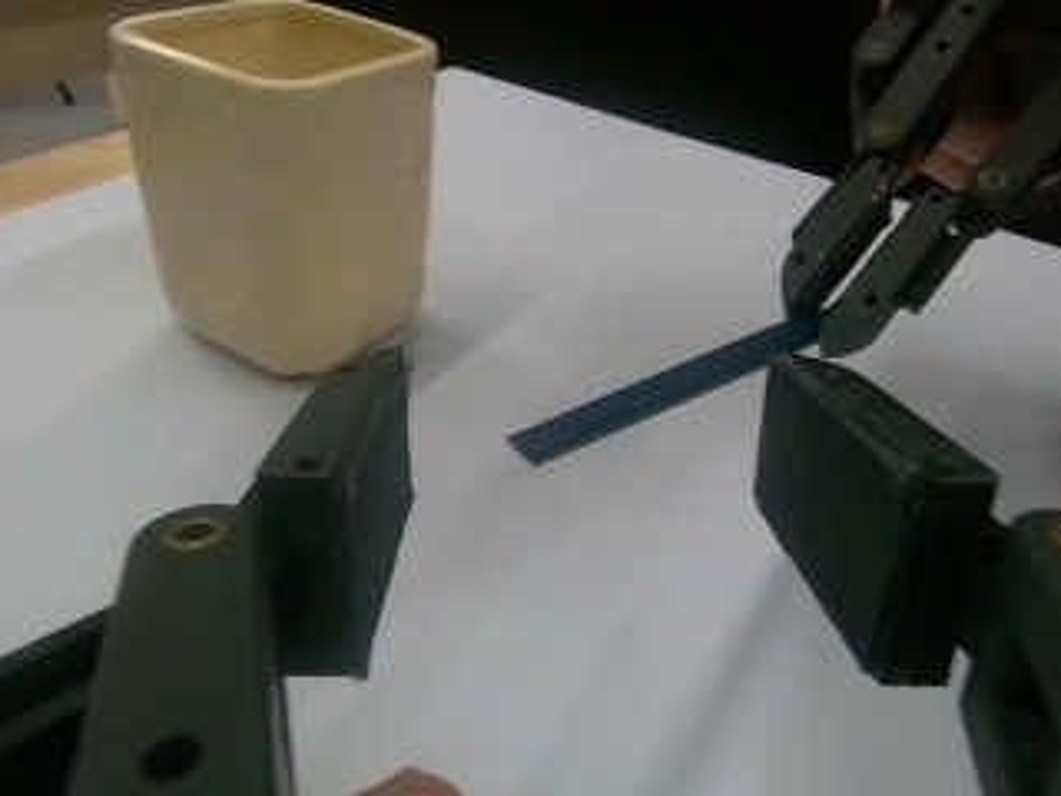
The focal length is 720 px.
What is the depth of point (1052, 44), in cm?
16.3
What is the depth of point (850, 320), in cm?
15.9
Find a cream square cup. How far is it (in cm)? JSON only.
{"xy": [276, 91], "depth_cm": 19.8}
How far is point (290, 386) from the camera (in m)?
0.266
